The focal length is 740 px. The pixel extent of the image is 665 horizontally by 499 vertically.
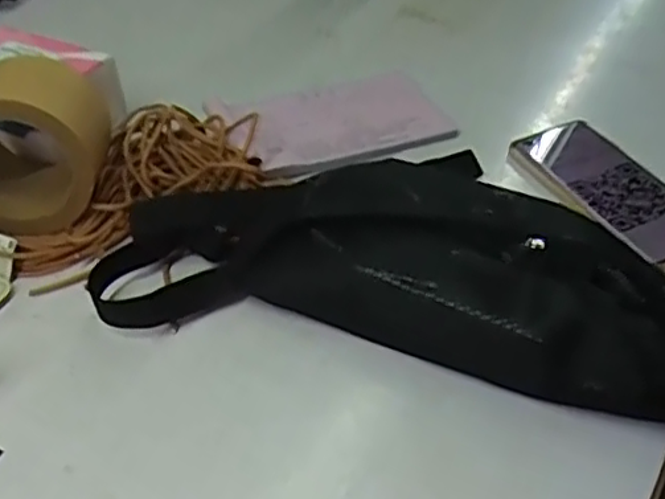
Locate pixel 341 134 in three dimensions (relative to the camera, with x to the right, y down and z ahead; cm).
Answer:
(0.7, -9.6, 62.0)

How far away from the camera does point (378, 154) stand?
60.5 centimetres

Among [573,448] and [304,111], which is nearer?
[573,448]

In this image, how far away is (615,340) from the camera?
419 mm

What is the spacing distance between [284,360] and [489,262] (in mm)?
137

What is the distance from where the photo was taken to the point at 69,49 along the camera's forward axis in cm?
59.9

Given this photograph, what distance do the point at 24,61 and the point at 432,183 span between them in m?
0.31

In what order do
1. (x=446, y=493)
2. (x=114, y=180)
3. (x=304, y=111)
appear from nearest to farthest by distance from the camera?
1. (x=446, y=493)
2. (x=114, y=180)
3. (x=304, y=111)

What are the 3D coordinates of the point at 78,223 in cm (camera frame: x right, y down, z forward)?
(-17.9, -1.9, 51.8)

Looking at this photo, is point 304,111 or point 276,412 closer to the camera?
point 276,412

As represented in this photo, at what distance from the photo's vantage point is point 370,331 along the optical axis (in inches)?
18.41

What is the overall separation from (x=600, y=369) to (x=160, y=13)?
25.59 inches

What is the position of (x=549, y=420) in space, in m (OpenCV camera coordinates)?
(0.124, 0.098, 0.433)

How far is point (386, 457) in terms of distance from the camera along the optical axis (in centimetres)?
41.9

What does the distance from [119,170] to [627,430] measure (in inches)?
15.09

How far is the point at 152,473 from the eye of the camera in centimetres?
40.3

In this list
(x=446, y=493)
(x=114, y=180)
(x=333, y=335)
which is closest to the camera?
(x=446, y=493)

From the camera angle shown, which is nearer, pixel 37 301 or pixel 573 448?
pixel 573 448

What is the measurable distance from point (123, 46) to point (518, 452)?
2.085 ft

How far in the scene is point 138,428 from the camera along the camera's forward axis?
0.42 m

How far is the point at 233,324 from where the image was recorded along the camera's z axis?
0.47 meters

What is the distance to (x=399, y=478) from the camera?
41.2cm

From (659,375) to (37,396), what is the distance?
0.36 metres
